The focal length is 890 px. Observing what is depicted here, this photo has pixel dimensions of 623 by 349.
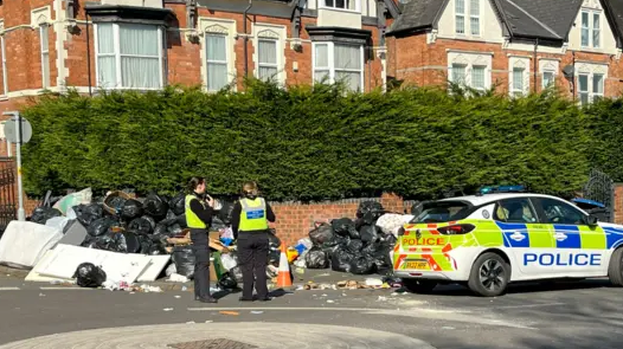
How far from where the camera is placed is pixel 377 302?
42.3 feet

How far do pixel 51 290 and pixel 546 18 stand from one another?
29.2 meters

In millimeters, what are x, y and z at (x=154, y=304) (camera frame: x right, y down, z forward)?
(-2242, 1861, 12688)

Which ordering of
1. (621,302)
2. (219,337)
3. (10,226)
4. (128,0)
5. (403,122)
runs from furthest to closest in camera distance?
(128,0) > (403,122) > (10,226) > (621,302) > (219,337)

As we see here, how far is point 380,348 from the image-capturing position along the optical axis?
28.0 ft

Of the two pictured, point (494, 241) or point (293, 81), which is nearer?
point (494, 241)

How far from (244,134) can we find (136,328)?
31.5ft

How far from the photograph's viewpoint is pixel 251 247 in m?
12.6

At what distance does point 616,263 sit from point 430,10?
2024 centimetres

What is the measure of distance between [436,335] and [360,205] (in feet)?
35.5

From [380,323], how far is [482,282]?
309cm

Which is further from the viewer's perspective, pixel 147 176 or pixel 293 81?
pixel 293 81

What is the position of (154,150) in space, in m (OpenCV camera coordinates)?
(-3.37, -0.51, 19.08)

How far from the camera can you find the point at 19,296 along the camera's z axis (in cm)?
1348

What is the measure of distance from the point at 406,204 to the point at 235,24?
957 centimetres

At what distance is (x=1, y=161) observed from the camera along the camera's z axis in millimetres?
23395

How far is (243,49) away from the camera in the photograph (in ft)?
91.6

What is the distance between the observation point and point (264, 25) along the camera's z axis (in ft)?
92.7

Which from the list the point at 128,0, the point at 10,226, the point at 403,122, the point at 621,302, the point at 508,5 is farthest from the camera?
the point at 508,5

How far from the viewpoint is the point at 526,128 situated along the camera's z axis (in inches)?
919

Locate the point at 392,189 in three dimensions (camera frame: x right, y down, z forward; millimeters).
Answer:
(1930, 366, 21078)

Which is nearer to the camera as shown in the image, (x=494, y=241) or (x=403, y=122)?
(x=494, y=241)

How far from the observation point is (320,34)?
29.1 metres
